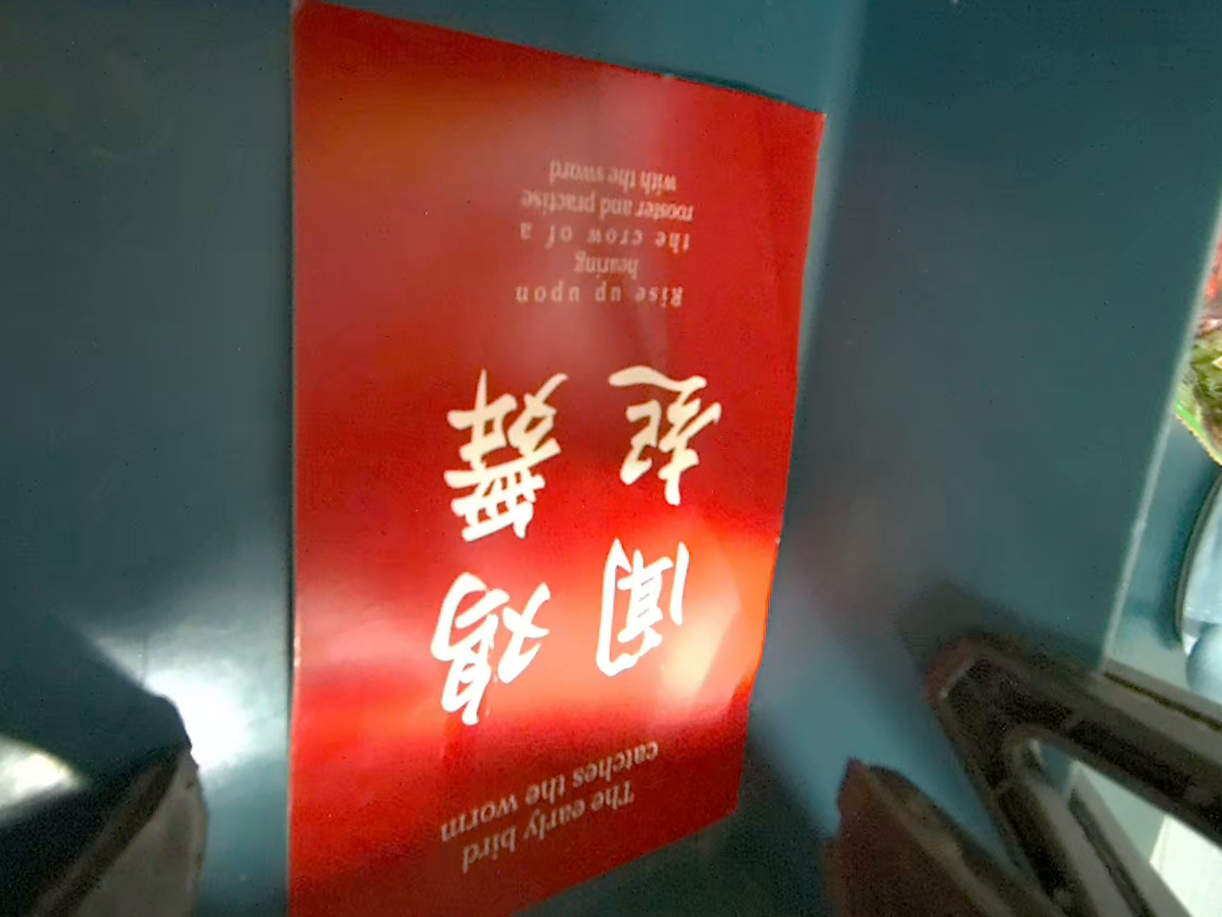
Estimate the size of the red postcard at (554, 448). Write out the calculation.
Physical size ≈ 13.1 cm
Endpoints: (550, 896), (558, 56)
Size in pixels = √((558 - 550)² + (896 - 56)²) = 840 px
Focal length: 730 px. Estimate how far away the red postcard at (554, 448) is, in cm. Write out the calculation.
Depth = focal length × physical size / size in pixels = 730 × 13.1 / 840 = 11.4 cm
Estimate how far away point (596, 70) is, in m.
0.104
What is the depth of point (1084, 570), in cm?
10.9
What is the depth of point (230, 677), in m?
0.091
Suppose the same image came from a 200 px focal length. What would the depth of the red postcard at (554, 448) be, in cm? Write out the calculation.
Depth = focal length × physical size / size in pixels = 200 × 13.1 / 840 = 3.1 cm
